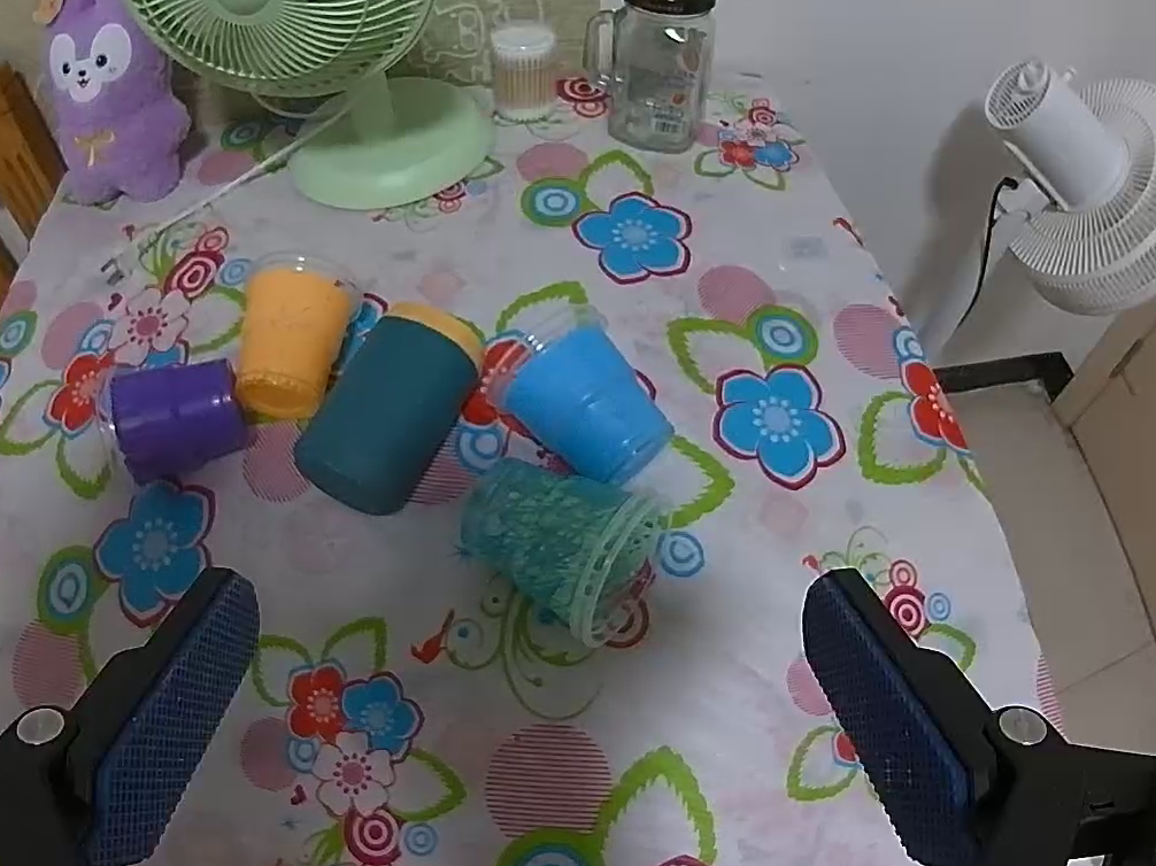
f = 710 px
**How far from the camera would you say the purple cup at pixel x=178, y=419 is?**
35.7 centimetres

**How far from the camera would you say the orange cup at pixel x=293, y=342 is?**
38.5 centimetres

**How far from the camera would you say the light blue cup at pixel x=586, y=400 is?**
35.1 centimetres

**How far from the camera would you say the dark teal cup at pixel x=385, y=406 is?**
35.8 centimetres

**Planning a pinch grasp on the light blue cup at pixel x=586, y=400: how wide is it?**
8.6 centimetres

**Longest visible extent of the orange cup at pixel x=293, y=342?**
9.1 centimetres

